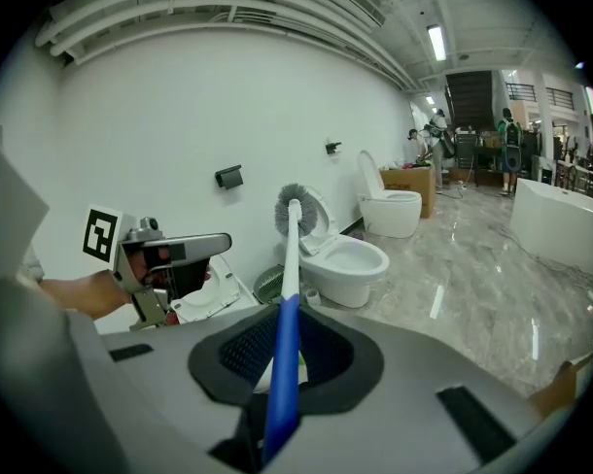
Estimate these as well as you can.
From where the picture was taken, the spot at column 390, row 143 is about 2.3 m away.
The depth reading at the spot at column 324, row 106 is 1.3 m.
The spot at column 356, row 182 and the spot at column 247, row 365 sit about 2.1 m from each other.
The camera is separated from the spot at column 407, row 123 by 2.9 m.
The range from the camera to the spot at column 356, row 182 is 1.8 m.
